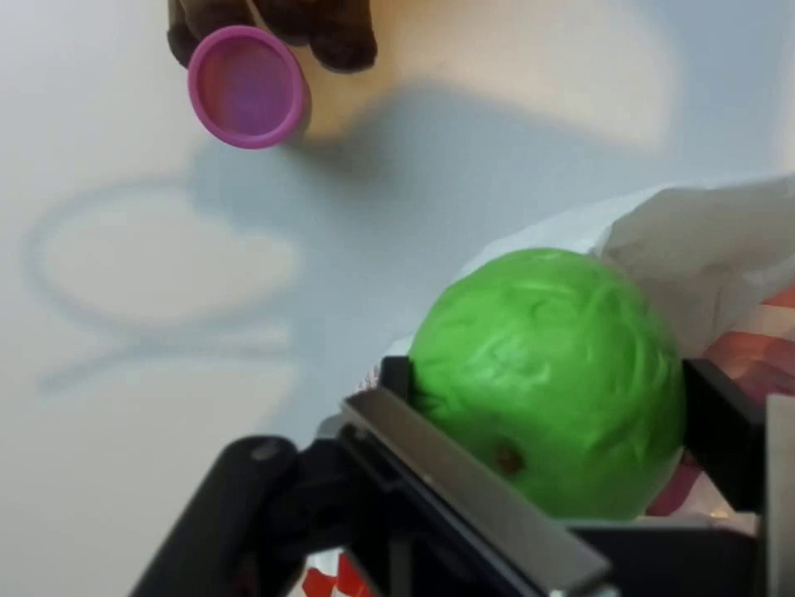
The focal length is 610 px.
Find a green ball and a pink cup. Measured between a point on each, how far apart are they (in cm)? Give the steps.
Green ball: pixel (547, 363), depth ≈ 12.9 cm
Pink cup: pixel (245, 75), depth ≈ 26.4 cm
Gap in the image plane ≈ 15.4 cm
Depth gap = 26.4 − 12.9 = 13.5 cm
Total distance = √(gap in the image plane² + depth gap²) = √(15.4² + 13.5²) = 20.5 cm
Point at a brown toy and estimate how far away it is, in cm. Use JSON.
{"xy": [349, 50], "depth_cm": 29.1}
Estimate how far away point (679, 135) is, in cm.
32.5
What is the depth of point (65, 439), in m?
0.368
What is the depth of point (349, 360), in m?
0.357
